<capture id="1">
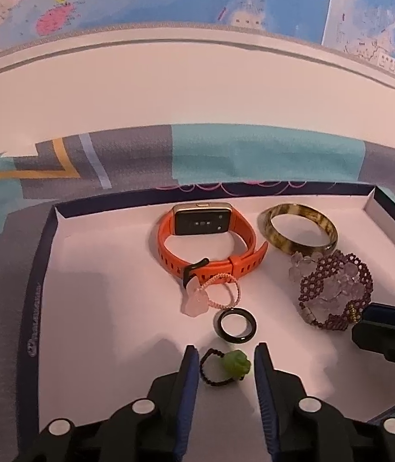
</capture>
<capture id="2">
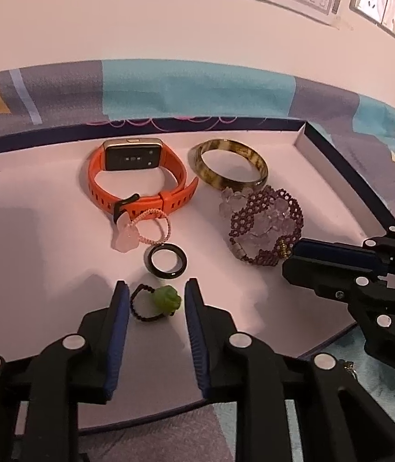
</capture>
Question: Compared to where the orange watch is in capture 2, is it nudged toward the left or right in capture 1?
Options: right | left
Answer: right

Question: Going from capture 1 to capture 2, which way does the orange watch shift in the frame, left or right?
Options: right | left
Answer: left

